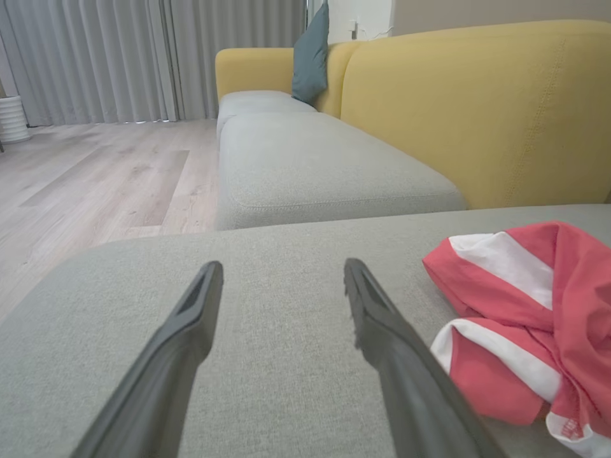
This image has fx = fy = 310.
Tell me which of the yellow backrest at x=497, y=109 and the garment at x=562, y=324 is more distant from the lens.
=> The yellow backrest
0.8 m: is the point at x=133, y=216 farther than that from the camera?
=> Yes
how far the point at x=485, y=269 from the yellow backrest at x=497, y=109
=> 0.59 m
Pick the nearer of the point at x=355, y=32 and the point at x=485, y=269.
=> The point at x=485, y=269
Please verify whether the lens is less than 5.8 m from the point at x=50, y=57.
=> Yes
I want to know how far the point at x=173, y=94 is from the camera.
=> 3.32 m
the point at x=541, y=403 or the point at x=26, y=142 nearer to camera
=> The point at x=541, y=403
